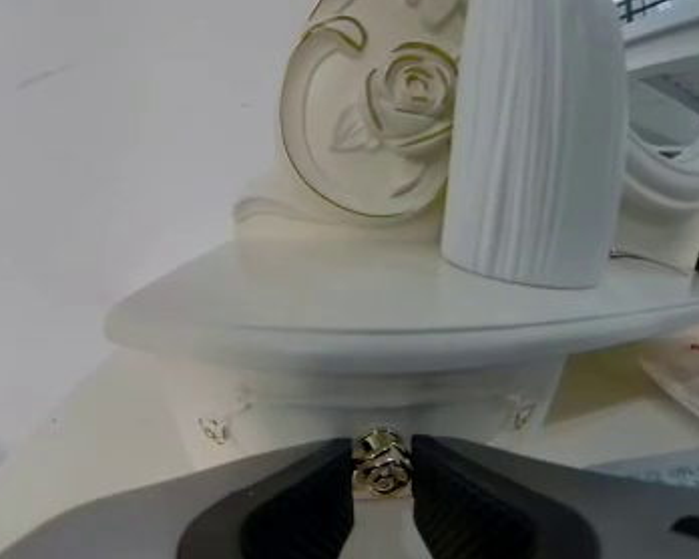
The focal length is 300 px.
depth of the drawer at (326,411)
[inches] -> 3.9 in
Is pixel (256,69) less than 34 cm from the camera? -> Yes
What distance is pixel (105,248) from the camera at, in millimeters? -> 214 mm
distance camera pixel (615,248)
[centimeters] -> 20.5 cm
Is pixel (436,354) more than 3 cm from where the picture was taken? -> Yes
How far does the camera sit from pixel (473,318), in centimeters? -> 8.6 cm
